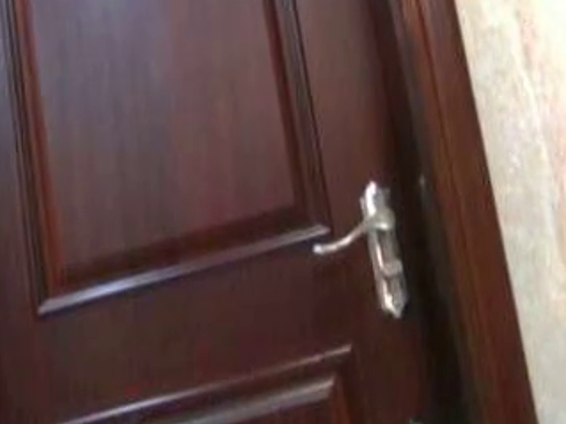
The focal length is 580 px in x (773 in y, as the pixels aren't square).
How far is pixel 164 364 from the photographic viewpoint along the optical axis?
0.827 meters

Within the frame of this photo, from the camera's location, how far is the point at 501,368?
0.714m

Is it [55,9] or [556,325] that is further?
[55,9]

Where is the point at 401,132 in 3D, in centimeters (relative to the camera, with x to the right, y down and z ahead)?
(16.6, -8.5, 83.6)

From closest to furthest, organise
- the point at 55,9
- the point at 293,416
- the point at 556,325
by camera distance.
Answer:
the point at 556,325
the point at 293,416
the point at 55,9

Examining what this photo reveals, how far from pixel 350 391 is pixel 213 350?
0.657ft

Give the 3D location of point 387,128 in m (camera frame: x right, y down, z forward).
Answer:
(0.151, -0.091, 0.862)

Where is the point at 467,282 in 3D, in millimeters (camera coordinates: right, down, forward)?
(228, 67, 732)

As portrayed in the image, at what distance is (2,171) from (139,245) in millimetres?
234

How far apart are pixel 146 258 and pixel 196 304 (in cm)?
9.1

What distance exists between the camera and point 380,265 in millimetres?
833

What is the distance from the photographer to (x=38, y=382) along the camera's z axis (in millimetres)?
822

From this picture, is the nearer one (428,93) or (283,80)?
(428,93)

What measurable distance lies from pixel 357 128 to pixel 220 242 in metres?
0.238

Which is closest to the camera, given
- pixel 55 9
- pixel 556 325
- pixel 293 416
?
pixel 556 325

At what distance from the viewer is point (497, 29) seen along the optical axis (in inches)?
30.91

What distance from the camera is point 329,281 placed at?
839 millimetres

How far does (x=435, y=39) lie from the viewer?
0.771 m

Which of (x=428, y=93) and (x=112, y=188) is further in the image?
(x=112, y=188)

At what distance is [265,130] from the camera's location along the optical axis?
87.1 cm

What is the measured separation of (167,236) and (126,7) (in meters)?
0.282

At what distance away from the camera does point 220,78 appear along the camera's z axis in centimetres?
88.3

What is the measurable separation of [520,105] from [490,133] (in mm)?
48
